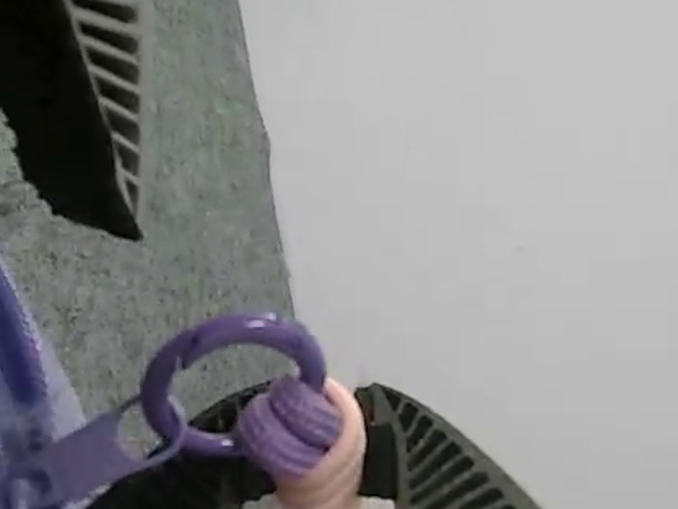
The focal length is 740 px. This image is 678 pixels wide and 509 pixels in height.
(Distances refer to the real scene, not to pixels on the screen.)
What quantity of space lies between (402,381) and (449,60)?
216mm

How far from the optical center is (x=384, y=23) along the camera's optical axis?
49.9 centimetres

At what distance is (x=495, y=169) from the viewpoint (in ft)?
1.560

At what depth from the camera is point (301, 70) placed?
20.58 inches

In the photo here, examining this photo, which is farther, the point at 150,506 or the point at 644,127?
the point at 644,127

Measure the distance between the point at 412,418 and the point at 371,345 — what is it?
1.302 feet

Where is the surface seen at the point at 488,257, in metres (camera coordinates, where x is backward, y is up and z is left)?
(-0.476, -0.002, -0.097)

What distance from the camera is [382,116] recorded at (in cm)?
50.3

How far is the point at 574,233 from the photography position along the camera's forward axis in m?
0.453

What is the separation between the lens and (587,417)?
17.66 inches

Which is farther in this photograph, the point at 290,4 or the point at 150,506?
the point at 290,4

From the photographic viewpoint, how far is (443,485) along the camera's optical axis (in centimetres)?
9.9

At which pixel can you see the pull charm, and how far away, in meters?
[308, 465], 0.105 meters

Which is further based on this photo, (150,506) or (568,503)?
(568,503)

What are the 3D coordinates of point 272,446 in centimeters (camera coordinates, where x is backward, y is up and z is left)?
(-10.4, -2.7, 0.9)

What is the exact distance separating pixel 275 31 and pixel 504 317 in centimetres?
25.7

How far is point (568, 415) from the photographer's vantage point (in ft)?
1.488

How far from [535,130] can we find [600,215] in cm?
6.7
